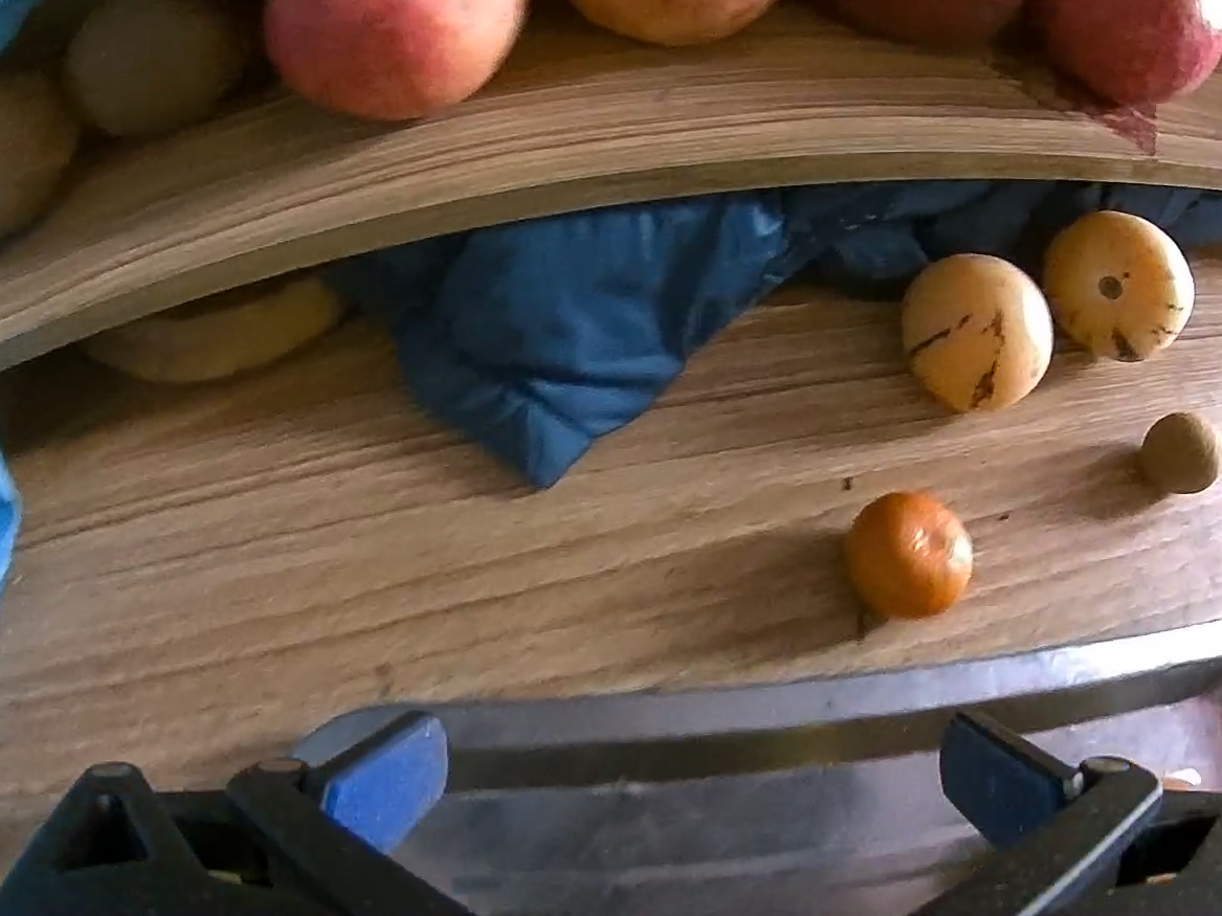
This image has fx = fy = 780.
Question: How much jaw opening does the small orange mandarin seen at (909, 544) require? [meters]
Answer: 0.033 m

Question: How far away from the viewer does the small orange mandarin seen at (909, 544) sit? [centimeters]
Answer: 18.3 cm

